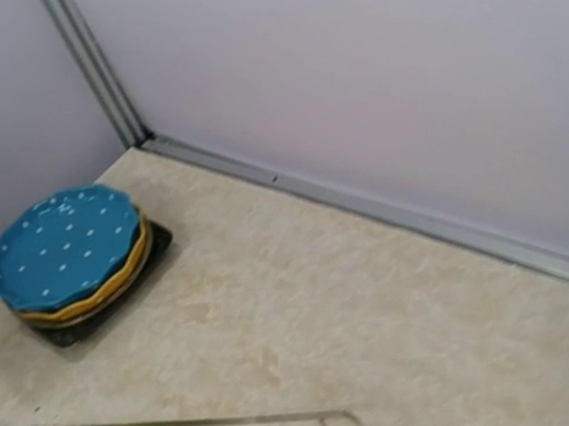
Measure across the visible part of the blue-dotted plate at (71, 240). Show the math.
True span ≈ 19.2 cm
Edges: (6, 302), (121, 193)
Span in pixels = √((121 − 6)² + (302 − 193)²) = 158 px
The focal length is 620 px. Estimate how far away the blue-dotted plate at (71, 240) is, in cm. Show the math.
Depth = focal length × true span ÷ span in pixels = 620 × 19.2 ÷ 158 = 75.3 cm
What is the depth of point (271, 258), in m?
0.700
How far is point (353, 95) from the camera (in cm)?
62.3
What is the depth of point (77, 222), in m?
0.752
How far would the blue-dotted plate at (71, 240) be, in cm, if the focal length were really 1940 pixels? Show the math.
Depth = focal length × true span ÷ span in pixels = 1940 × 19.2 ÷ 158 = 235.7 cm
